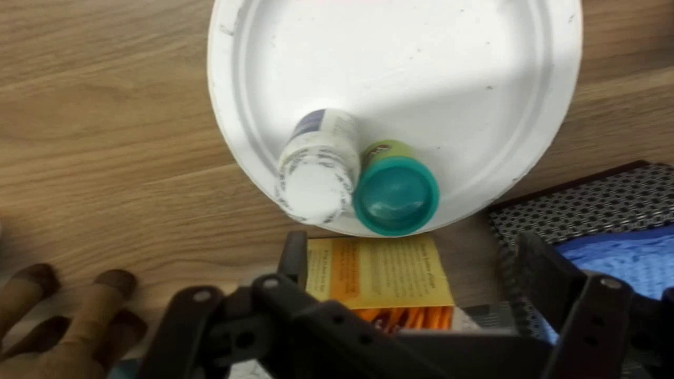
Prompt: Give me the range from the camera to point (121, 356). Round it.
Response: I'd say 32cm.

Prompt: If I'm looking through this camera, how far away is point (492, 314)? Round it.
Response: It's about 33cm away.

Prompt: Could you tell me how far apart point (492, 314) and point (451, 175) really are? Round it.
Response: 14cm or so.

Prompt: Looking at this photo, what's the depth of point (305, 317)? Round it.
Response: That's 9cm.

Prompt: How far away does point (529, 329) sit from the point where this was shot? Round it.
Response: It's roughly 26cm from the lens.

